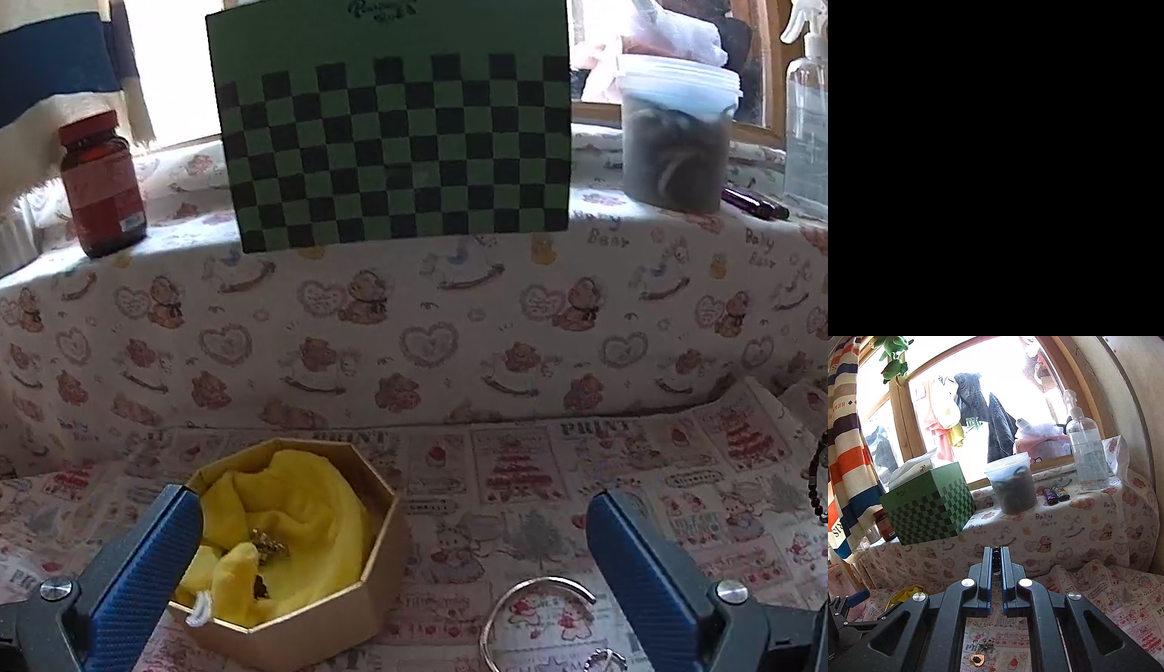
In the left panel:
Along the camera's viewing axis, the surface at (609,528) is 91 millimetres out.
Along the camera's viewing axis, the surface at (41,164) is 228 millimetres out.
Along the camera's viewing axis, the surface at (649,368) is 307 millimetres out.
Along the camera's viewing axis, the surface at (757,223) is 260 millimetres out.
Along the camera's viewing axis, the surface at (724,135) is 247 millimetres out.
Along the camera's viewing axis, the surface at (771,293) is 277 millimetres out.
